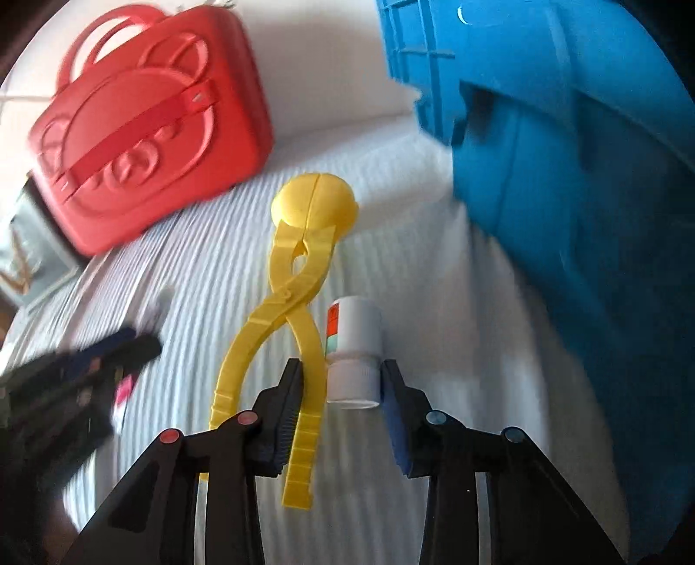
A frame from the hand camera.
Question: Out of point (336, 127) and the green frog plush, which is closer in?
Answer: green frog plush not found

Question: Give the pixel coordinates of the white bottle.
Answer: (353, 348)

